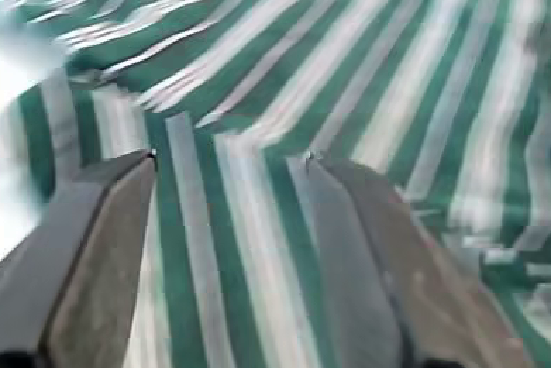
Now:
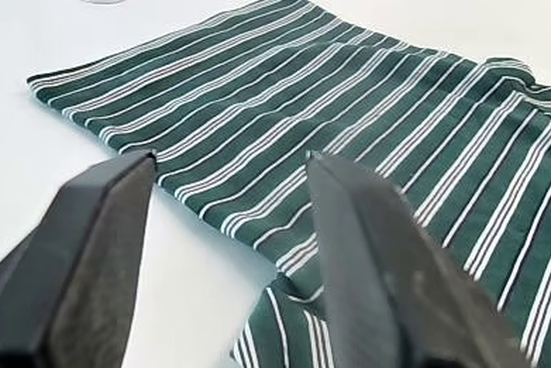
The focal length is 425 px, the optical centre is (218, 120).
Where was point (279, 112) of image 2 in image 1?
out of view
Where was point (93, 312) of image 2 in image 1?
on the gripper
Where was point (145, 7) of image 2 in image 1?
out of view
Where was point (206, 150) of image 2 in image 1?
out of view
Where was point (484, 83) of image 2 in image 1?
out of view
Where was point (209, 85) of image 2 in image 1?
out of view
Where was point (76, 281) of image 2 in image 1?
on the gripper
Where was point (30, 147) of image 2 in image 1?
out of view
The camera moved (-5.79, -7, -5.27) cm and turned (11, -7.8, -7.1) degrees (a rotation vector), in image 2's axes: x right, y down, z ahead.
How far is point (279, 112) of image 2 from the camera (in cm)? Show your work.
In image 1: out of view, so can't triangulate
Estimated depth ≈ 31.6 cm
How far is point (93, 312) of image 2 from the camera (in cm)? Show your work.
In image 1: it moves with the camera, so can't triangulate
Estimated depth ≈ 6.3 cm
